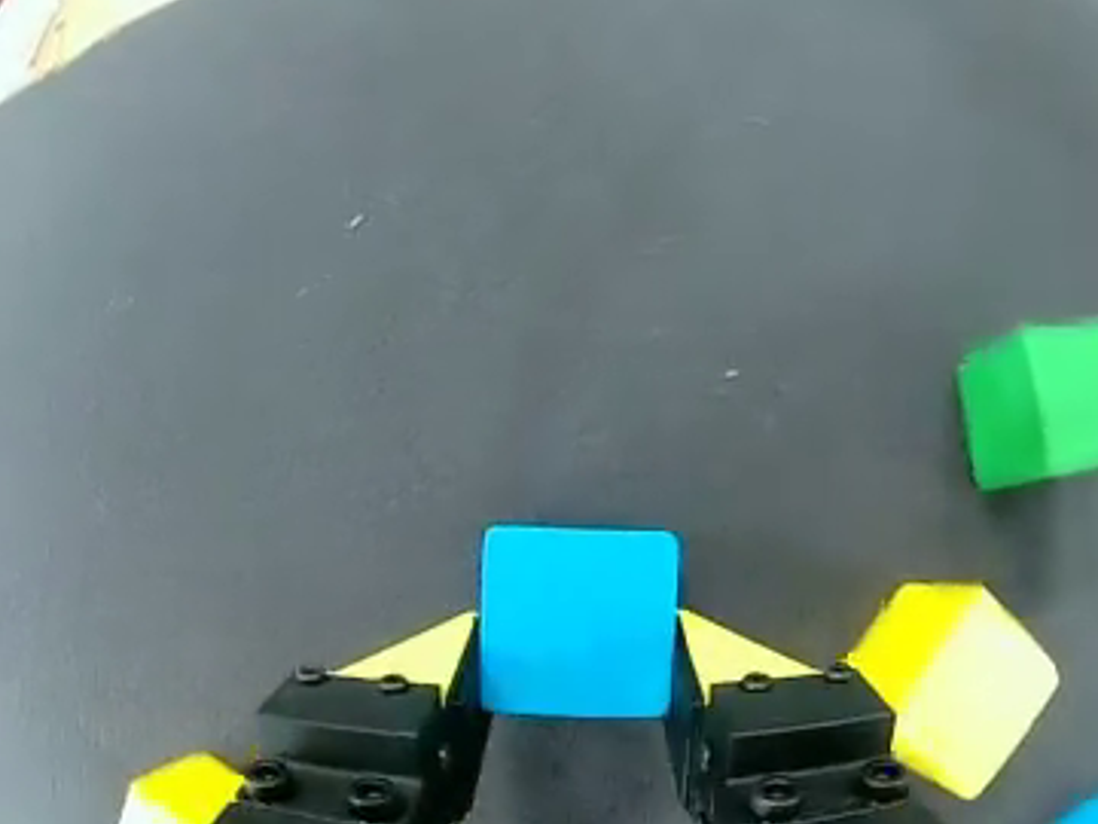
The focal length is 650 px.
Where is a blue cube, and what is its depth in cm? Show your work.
Position in the image: (581, 621)
Endpoints: (480, 618), (678, 628)
Span in the image = sqrt((678 - 480)^2 + (628 - 618)^2) = 198 px
Actual span: about 2.9 cm
Depth = focal length * actual span / span in the image = 650 * 2.9 / 198 = 9.5 cm
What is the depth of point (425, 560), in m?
0.124
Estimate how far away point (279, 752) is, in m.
0.066
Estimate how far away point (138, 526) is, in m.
0.123
